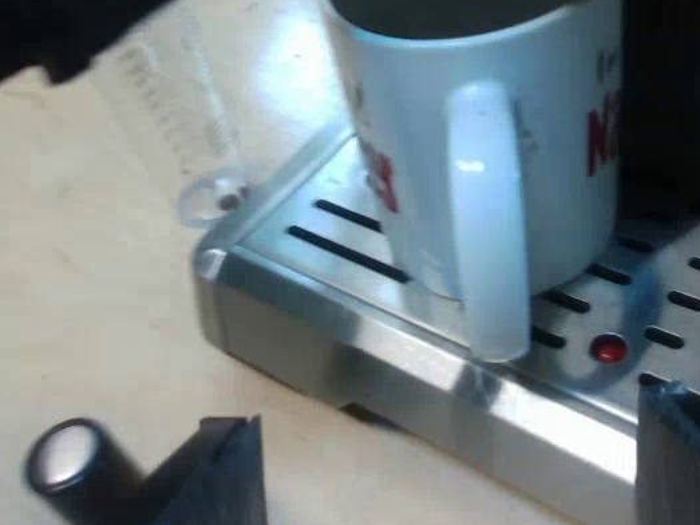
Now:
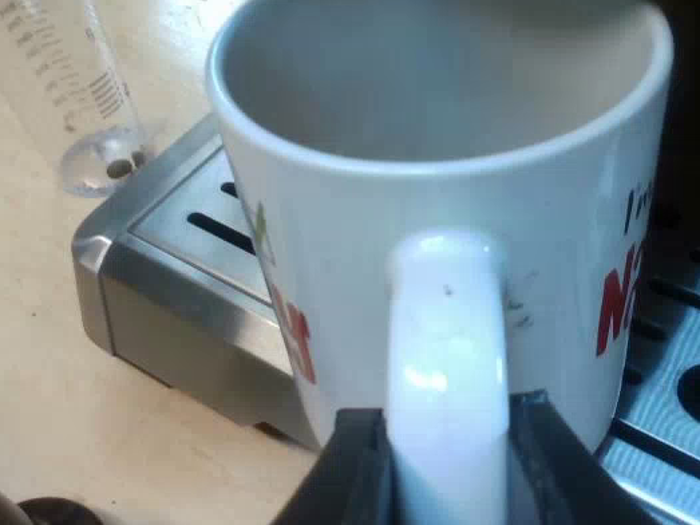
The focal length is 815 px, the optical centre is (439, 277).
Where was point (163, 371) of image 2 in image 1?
[269, 365]
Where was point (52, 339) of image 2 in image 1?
[176, 347]
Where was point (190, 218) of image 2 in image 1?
[289, 231]
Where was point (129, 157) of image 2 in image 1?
[236, 192]
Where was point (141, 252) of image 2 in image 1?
[249, 260]
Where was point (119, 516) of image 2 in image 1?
hidden
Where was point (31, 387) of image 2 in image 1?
[159, 387]
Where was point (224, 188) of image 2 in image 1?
[317, 204]
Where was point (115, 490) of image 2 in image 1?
hidden
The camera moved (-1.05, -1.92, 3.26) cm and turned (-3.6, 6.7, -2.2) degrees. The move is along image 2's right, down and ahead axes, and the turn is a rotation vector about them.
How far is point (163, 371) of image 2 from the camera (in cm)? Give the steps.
In image 1: (269, 365)
Lens distortion: small
Without the rotation = (269, 365) rotated by (3.6, -6.7, 2.2) degrees = (165, 307)
Disparity in y = 307 - 371 = -64 px
Pixels from centre = 307 - 277 = 30 px
Depth = (focal length · move down - pixels from centre · move ahead) / disparity = (815 · (-1.92) - 30 · 3.26) / (-64) = (-1564.8 - 97.8) / (-64) = -1662.6 / (-64) = 26.0 cm
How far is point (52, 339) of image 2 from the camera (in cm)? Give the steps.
In image 1: (176, 347)
Lens distortion: small
Without the rotation = (176, 347) rotated by (3.6, -6.7, 2.2) degrees = (65, 285)
Disparity in y = 285 - 339 = -54 px
Pixels from centre = 285 - 277 = 8 px
Depth = (focal length · move down - pixels from centre · move ahead) / disparity = (815 · (-1.92) - 8 · 3.26) / (-54) = (-1564.8 - 26.08) / (-54) = -1590.88 / (-54) = 29.5 cm
